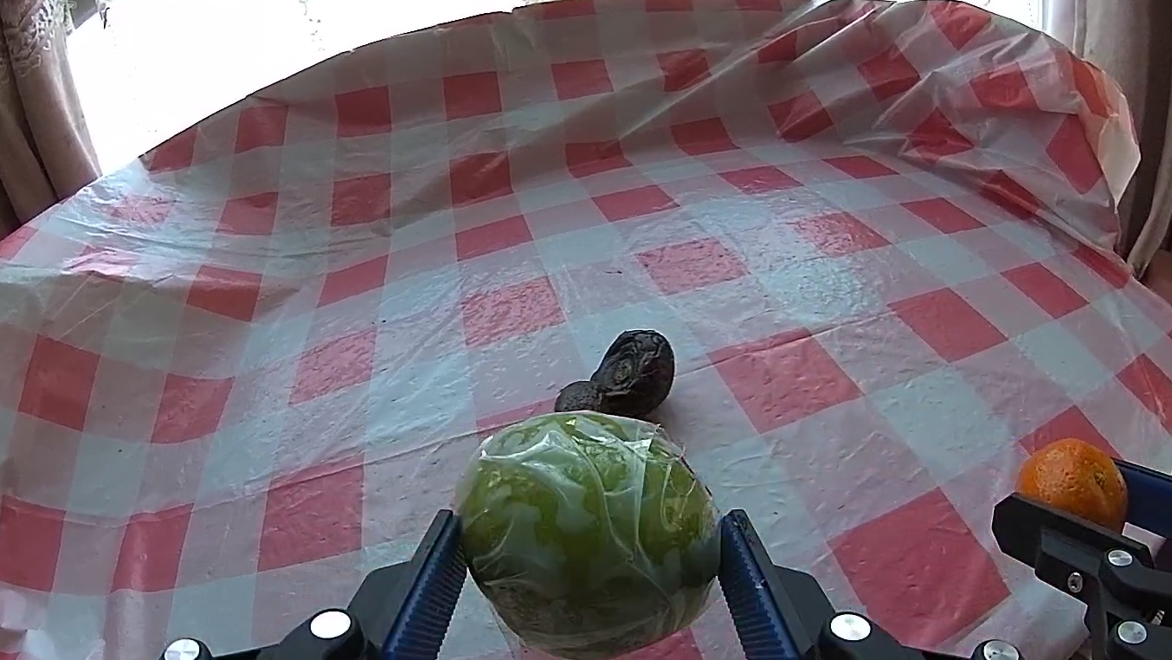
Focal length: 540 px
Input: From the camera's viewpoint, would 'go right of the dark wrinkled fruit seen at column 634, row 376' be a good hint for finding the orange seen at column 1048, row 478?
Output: Yes.
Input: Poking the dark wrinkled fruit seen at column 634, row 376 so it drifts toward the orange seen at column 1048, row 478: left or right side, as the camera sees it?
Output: Left.
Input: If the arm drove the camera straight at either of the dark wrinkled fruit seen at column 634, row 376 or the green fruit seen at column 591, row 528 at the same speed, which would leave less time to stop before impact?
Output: The green fruit.
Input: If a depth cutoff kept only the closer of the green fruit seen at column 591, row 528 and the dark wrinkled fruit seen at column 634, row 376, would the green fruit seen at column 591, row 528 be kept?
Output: Yes.
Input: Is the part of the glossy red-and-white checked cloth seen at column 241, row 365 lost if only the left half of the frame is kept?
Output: No.
